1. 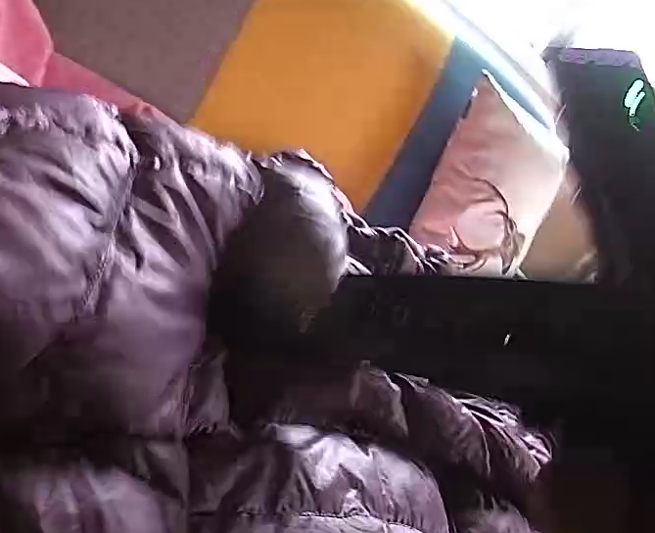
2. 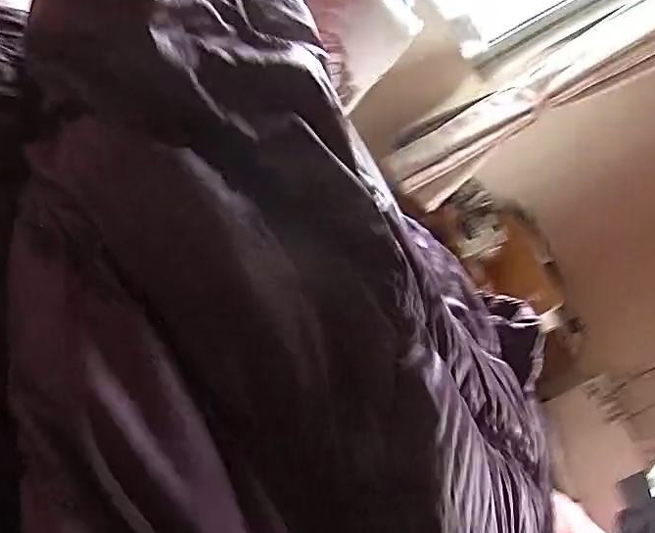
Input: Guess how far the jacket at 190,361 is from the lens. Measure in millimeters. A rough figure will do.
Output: 104
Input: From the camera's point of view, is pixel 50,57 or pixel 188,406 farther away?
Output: pixel 50,57
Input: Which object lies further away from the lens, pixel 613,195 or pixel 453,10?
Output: pixel 613,195
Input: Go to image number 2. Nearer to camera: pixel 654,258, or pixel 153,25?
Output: pixel 153,25
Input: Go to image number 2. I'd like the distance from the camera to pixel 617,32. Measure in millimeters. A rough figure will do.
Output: 1821
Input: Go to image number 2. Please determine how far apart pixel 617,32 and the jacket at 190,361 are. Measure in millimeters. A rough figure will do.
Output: 2201
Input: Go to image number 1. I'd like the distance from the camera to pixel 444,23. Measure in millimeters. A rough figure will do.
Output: 1172
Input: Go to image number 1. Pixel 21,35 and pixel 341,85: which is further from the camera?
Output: pixel 341,85
